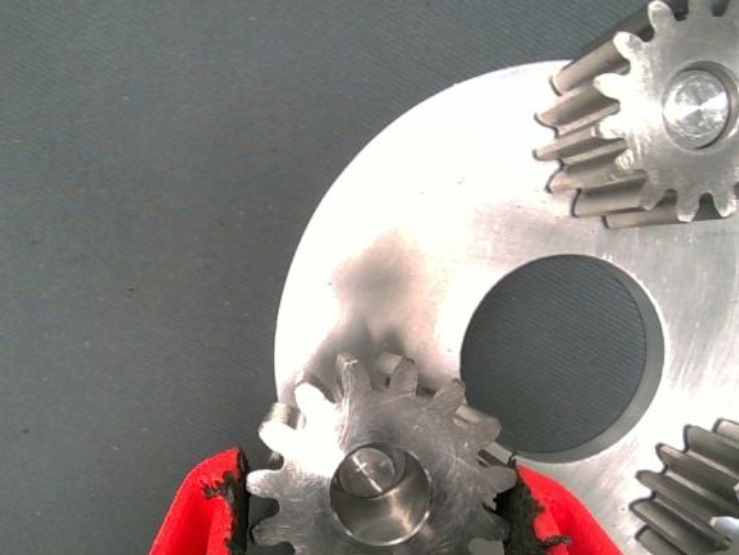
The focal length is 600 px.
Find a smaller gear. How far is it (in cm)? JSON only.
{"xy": [719, 514], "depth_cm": 12.6}
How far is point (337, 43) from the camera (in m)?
0.138
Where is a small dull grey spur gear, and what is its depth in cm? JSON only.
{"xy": [384, 487], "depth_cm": 9.4}
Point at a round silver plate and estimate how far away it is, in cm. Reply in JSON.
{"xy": [441, 206], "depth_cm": 13.7}
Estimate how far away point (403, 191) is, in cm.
13.6
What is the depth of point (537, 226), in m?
0.138
